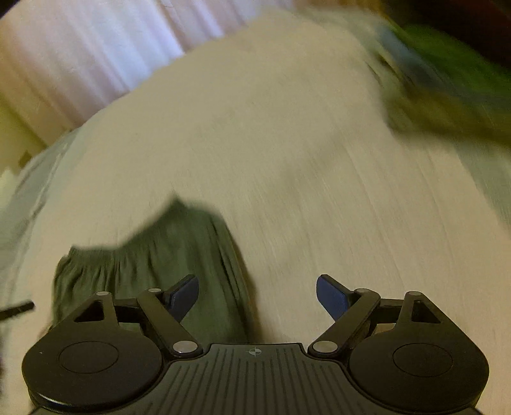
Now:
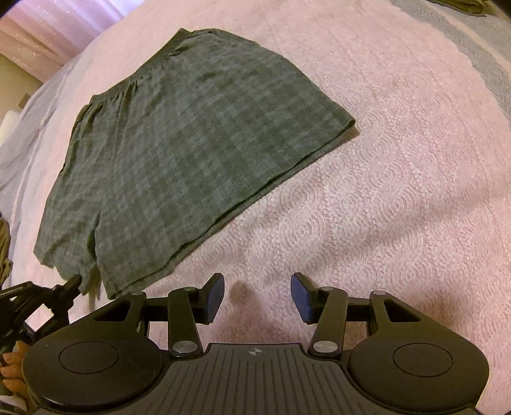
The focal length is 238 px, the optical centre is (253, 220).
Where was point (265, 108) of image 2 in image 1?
out of view
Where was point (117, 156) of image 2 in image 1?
hidden
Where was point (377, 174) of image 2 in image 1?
out of view
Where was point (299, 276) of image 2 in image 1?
on the gripper
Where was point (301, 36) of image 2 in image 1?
hidden
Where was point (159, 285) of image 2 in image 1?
out of view
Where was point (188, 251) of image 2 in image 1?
out of view
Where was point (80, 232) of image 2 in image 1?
out of view
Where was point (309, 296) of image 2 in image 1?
on the gripper
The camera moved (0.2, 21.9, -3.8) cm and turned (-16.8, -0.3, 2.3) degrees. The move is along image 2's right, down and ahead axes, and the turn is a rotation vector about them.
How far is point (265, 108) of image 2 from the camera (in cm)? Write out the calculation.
In image 1: out of view, so can't triangulate
Depth by eye ≈ 19.6 cm
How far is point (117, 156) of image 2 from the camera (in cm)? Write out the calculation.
In image 1: hidden, so can't triangulate
Depth by eye ≈ 26.5 cm
